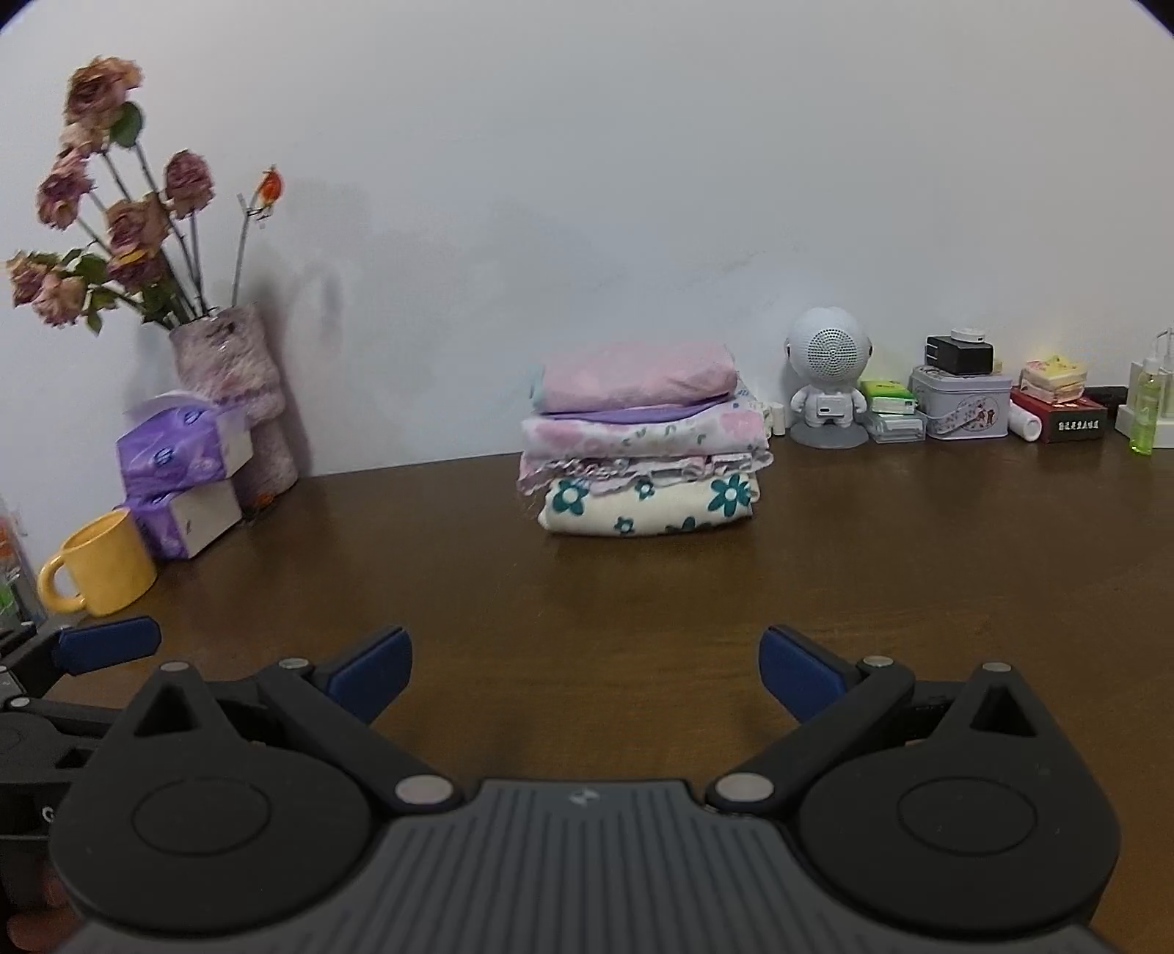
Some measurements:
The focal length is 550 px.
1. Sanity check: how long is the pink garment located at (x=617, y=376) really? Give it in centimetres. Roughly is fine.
14 centimetres.
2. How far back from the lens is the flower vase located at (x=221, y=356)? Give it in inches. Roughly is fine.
20 inches.
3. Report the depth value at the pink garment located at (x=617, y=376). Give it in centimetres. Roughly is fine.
38 centimetres.
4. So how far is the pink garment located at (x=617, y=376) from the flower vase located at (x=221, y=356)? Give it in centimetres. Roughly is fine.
47 centimetres.
